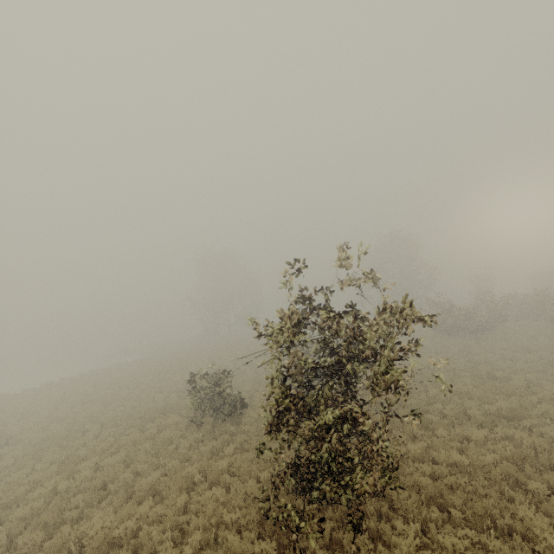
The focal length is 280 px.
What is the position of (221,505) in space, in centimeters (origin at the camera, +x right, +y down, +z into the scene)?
(-159, 652, 789)

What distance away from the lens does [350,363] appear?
6.14 metres

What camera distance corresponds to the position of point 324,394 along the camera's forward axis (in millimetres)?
6320

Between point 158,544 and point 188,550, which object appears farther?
point 158,544

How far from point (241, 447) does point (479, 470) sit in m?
8.34

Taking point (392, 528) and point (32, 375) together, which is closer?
point (392, 528)

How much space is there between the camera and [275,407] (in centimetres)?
616

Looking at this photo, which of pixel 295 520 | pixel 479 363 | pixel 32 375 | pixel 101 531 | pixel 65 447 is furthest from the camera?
pixel 32 375

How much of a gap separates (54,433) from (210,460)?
11.7 meters

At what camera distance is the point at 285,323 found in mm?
5629

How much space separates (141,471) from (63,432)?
7.16 meters

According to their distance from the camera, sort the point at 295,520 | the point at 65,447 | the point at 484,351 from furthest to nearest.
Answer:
1. the point at 484,351
2. the point at 65,447
3. the point at 295,520

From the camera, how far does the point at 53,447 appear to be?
1350 cm

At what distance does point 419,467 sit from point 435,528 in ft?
6.84

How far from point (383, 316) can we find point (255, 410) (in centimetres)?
1168

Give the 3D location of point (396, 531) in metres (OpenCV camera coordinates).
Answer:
(2.85, 6.04, 6.59)

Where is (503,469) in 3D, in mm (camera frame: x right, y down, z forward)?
(6387, 5435, 7816)

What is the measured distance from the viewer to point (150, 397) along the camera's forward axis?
19.5 metres

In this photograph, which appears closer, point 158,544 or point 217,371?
point 158,544
